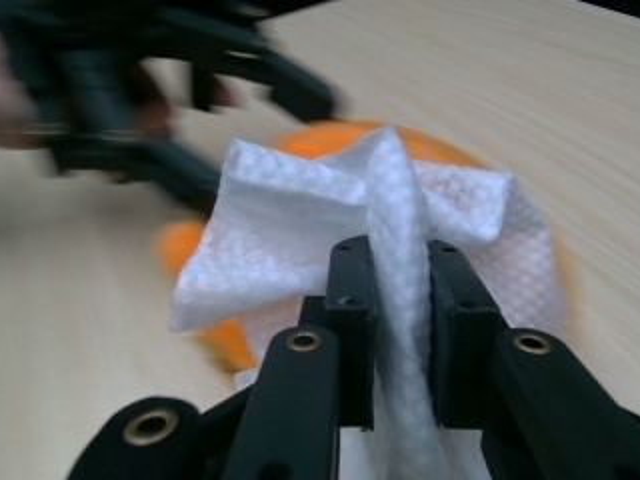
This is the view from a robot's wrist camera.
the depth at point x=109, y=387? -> 8.1 inches.
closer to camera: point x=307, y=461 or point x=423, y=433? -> Point x=307, y=461.
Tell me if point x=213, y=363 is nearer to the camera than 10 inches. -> Yes.
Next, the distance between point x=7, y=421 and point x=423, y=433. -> 8.0 inches.
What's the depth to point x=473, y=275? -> 3.2 inches.
